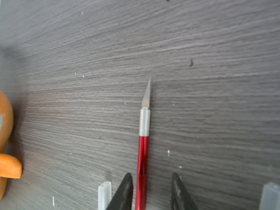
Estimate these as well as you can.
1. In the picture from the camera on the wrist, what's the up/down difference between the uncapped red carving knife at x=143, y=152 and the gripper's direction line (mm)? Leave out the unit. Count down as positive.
-11
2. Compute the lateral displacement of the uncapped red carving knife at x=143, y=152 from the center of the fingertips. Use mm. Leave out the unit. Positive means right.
-9
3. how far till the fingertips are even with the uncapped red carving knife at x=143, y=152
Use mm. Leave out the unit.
12
